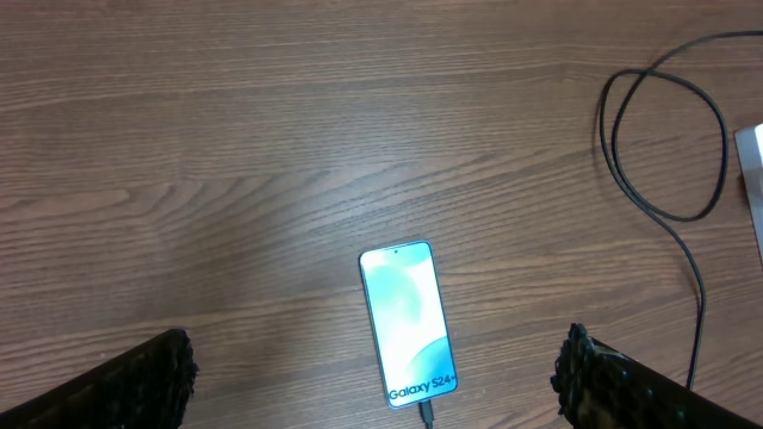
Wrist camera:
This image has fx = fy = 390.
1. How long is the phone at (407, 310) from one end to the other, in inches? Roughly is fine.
6 in.
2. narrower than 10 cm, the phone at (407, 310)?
Yes.
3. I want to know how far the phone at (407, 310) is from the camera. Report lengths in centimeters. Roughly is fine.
39 cm.
